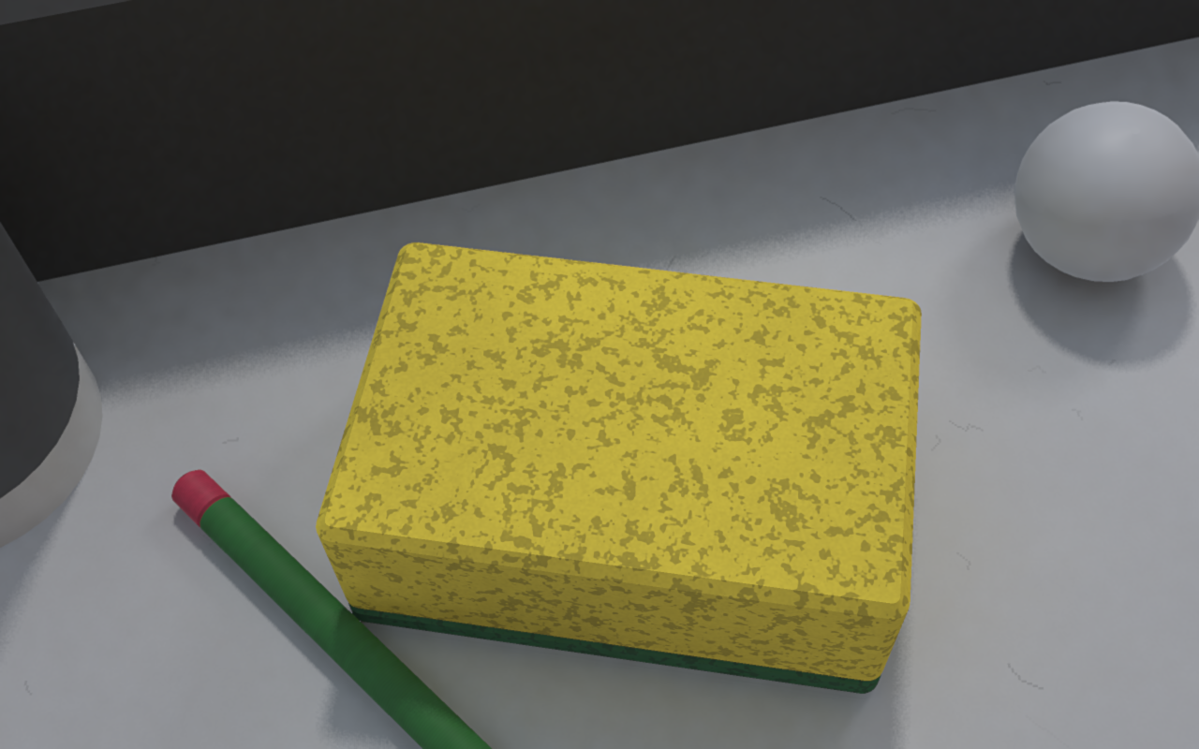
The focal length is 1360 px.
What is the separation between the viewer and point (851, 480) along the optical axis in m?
0.243

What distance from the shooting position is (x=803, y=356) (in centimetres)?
25.8

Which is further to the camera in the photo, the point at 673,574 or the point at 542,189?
the point at 542,189

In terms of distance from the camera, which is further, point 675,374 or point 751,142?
point 751,142

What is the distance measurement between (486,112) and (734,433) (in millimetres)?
109

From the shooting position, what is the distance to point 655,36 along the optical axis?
308 mm

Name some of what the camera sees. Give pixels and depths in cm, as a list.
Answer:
- ball (1108,191): 28.5 cm

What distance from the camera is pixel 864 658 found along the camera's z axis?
0.809 feet

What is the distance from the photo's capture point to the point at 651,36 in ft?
1.008

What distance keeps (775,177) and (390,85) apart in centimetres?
9.7

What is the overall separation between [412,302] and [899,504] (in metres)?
0.101

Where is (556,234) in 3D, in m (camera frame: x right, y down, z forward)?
(-0.010, -0.034, 0.326)

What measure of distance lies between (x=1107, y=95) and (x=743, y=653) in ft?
0.610

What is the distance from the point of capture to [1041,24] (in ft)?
1.108

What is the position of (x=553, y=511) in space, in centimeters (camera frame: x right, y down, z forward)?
(-0.8, 2.4, 24.1)

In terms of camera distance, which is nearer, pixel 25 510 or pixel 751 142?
pixel 25 510

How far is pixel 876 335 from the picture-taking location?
260 mm

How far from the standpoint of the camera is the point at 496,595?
250 millimetres
